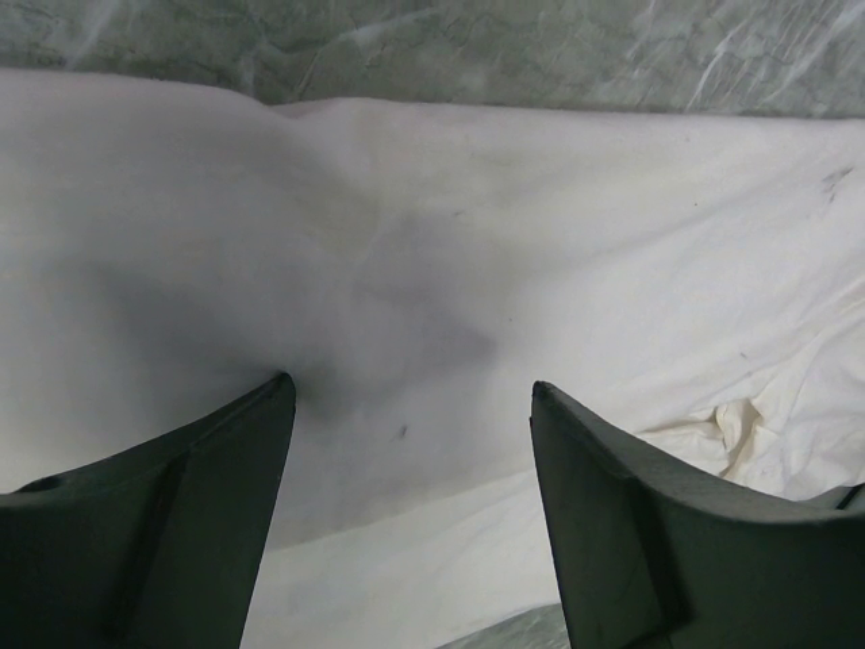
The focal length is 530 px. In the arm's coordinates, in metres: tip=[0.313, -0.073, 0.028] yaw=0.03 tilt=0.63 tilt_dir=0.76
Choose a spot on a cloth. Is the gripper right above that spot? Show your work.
Cloth: pixel (425, 260)
Going straight down, the gripper lands at: (383, 360)
Error right in the picture ≈ 0.014 m
Error up in the picture ≈ 0.031 m
Picture right, in the arm's axes = (cos(yaw), sin(yaw)) = (cos(0.03), sin(0.03)) = (1.000, 0.030)
Picture up, in the arm's axes = (-sin(yaw), cos(yaw)) = (-0.030, 1.000)
Move = error right × picture right + error up × picture up = 0.014 × (1.000, 0.030) + 0.031 × (-0.030, 1.000) = (0.013, 0.031) m
Goal = tip + move = (0.313, -0.073) + (0.013, 0.031) = (0.326, -0.042) m
Distance to move = √(0.013² + 0.031²) = 0.034 m
Lined up (within 0.02 m)? 0.034 ≥ 0.02, so no
